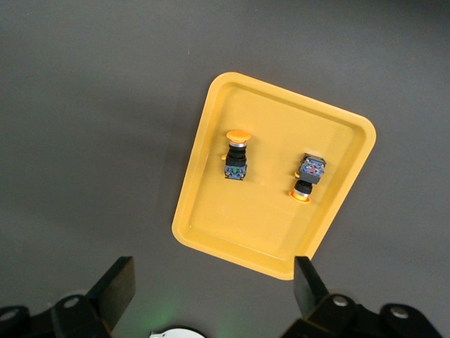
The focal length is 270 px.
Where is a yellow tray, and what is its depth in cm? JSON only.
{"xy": [246, 222], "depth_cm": 52.2}
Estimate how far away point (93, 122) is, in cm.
49.9
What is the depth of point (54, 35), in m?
0.45
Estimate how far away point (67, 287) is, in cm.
66.3
